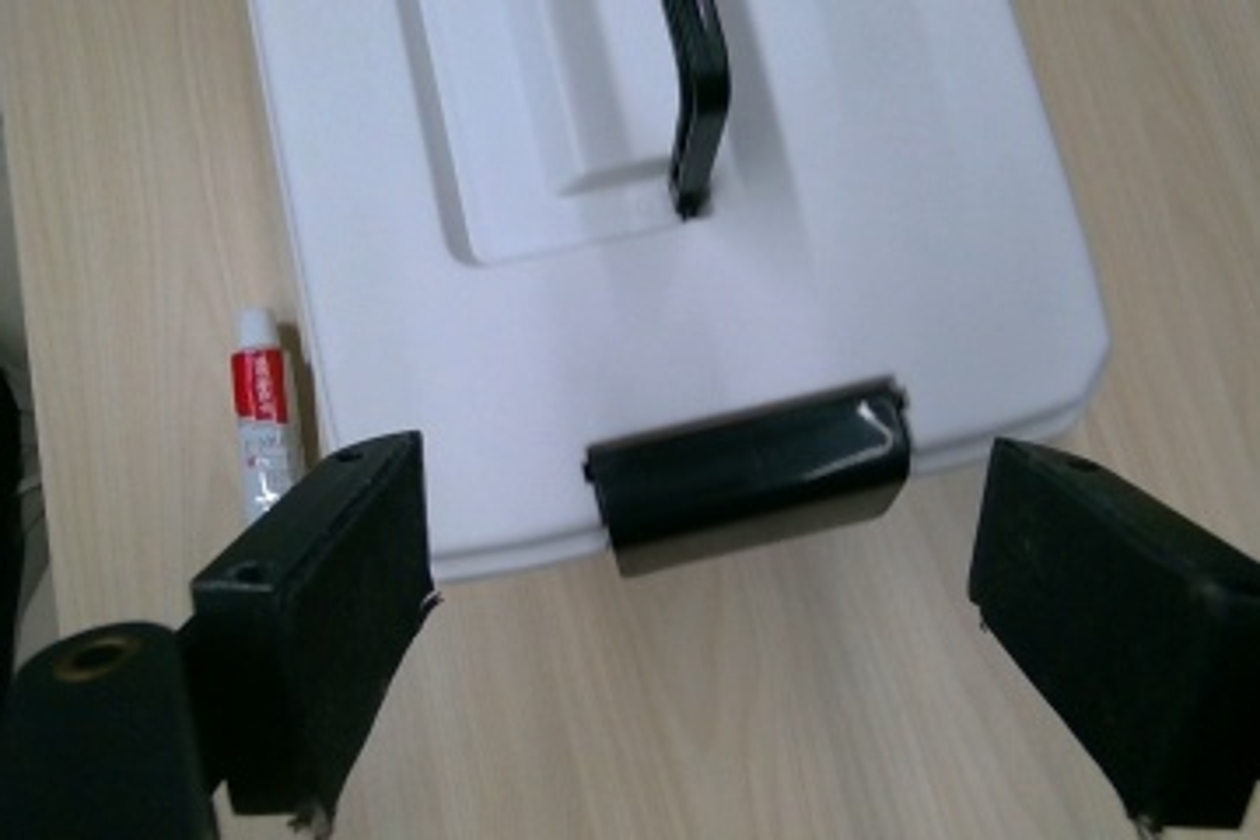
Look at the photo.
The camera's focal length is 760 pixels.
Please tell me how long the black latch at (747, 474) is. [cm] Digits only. 6.7
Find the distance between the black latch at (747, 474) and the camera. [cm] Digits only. 16.2
